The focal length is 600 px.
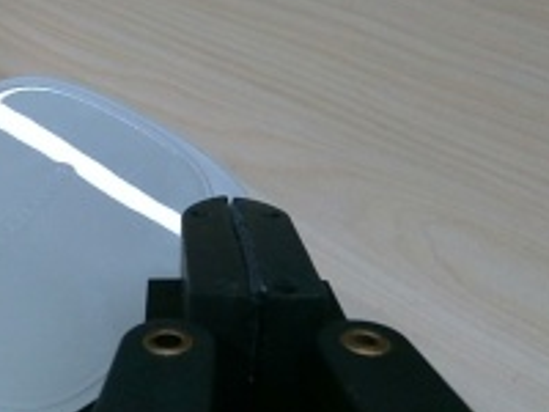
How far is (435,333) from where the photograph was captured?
244 millimetres

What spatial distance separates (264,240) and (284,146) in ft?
0.64

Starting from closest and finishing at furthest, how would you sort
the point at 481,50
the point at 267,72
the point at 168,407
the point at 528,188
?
the point at 168,407, the point at 528,188, the point at 267,72, the point at 481,50

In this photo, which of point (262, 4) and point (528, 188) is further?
point (262, 4)

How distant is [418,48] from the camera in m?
0.33

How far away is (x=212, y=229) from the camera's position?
0.324 feet

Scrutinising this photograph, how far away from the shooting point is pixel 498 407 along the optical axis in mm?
232

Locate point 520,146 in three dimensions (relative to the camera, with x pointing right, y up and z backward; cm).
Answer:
(11.3, 2.8, -30.1)

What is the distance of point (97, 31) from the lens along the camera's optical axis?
0.31 meters

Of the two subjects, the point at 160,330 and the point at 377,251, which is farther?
the point at 377,251

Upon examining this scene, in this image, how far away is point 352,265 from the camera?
25.6cm

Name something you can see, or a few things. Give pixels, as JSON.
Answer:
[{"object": "lid", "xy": [12, 251]}]

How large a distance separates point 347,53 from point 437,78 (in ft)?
0.15

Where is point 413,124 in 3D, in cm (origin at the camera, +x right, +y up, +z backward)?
(6.5, 3.9, -30.1)

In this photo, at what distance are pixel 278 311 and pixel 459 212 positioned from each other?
213 millimetres

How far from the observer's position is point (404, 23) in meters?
0.34

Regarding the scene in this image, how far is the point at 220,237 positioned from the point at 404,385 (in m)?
0.04

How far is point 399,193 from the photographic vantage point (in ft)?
0.91
